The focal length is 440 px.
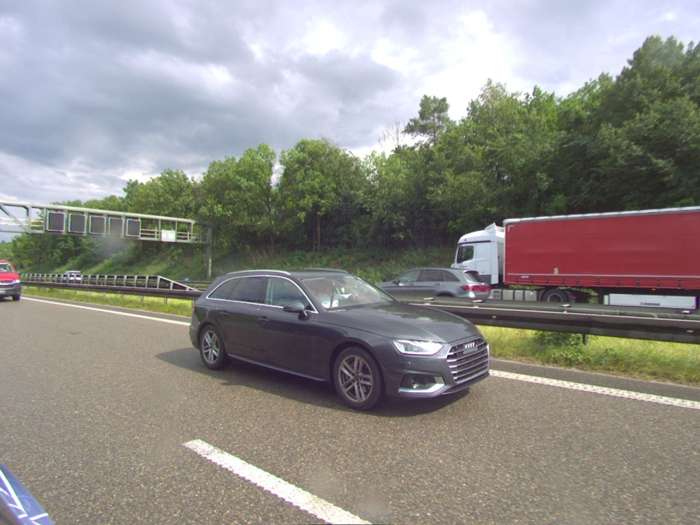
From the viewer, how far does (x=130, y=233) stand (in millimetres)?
49593

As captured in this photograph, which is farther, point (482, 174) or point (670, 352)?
point (482, 174)

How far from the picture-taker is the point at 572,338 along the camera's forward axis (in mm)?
6942

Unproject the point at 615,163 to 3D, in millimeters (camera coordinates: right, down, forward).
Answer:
(17805, -6474, 29281)

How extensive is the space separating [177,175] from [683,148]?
69.6m

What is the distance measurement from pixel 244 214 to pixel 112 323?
50786 mm

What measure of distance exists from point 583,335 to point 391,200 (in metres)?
36.8

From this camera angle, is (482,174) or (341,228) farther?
(341,228)

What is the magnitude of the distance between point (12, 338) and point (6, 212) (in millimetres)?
41284

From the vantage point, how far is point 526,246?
19.6 m

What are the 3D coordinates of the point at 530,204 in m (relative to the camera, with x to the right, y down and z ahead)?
(14.58, -4.57, 35.16)

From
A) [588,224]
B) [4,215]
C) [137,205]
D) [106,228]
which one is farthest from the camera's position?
[137,205]

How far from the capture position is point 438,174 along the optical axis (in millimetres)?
40059

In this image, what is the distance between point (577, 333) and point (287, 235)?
177 feet

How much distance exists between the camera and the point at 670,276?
1611cm

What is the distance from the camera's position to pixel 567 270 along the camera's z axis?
1840 centimetres

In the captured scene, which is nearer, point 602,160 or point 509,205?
point 602,160

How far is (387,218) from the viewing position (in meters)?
41.4

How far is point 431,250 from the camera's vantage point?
4128 centimetres

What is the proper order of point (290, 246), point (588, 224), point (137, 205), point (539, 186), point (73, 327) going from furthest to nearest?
point (137, 205)
point (290, 246)
point (539, 186)
point (588, 224)
point (73, 327)

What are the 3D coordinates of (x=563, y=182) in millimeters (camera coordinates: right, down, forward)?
(17185, -6251, 35105)

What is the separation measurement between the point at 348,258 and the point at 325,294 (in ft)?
136

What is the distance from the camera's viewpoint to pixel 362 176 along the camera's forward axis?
1801 inches
